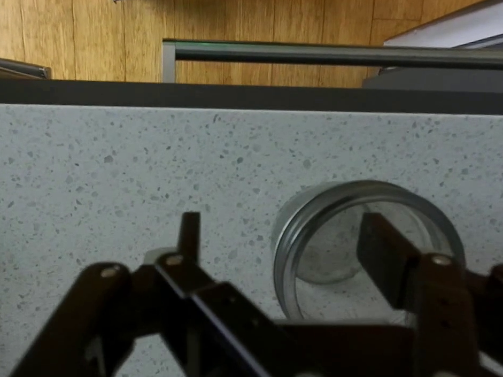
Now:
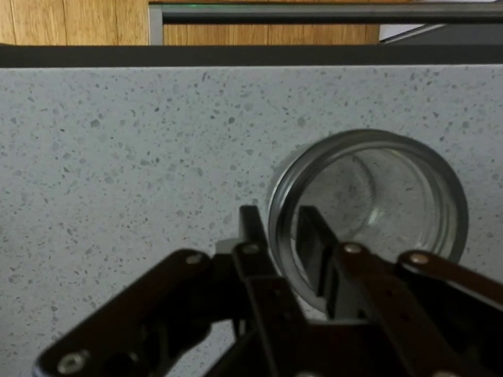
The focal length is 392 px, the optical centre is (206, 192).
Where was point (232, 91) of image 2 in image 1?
[242, 132]
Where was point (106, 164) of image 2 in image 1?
[117, 198]
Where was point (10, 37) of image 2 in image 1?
[20, 50]
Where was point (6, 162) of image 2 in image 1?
[20, 193]
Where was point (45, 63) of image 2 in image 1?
[62, 97]
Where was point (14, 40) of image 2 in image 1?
[23, 53]
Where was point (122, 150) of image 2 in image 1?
[133, 185]
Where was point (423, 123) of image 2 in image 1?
[424, 169]
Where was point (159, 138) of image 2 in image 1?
[169, 175]
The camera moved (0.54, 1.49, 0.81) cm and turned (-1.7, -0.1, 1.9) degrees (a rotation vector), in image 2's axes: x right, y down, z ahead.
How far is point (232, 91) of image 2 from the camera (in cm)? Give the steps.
Match in image 1: (242, 132)
Lens distortion: small
Corrected for the turn = (242, 132) rotated by (1.7, 0.1, -1.9) degrees = (241, 119)
Disparity in y = 119 - 91 = 28 px
Pixels from centre = 119 - 192 = -73 px
Depth = (focal length * move down - pixels from centre * move ahead) / disparity = (392 * 1.49 - (-73) * 0.81) / 28 = (584.08 - (-59.13)) / 28 = 643.21 / 28 = 23.0 cm
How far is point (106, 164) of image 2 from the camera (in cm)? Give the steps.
Match in image 1: (117, 198)
Lens distortion: small
Corrected for the turn = (117, 198) rotated by (1.7, 0.1, -1.9) degrees = (118, 189)
Disparity in y = 189 - 164 = 25 px
Pixels from centre = 189 - 192 = -3 px
Depth = (focal length * move down - pixels from centre * move ahead) / disparity = (392 * 1.49 - (-3) * 0.81) / 25 = (584.08 - (-2.43)) / 25 = 586.51 / 25 = 23.5 cm
